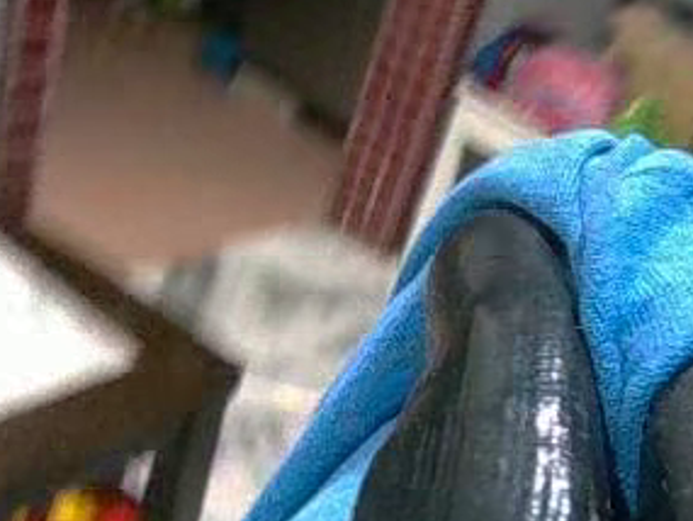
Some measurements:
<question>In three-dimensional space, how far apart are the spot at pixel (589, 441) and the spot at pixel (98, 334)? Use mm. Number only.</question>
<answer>883</answer>
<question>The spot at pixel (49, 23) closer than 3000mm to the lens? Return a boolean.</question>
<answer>True</answer>
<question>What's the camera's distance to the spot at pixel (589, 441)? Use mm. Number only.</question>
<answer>62</answer>
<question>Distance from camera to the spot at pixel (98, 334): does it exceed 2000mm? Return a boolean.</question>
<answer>False</answer>
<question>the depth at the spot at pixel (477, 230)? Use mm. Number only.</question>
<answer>83</answer>
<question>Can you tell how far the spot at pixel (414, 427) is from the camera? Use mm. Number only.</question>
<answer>66</answer>
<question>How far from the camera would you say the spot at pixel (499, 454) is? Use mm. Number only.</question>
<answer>61</answer>
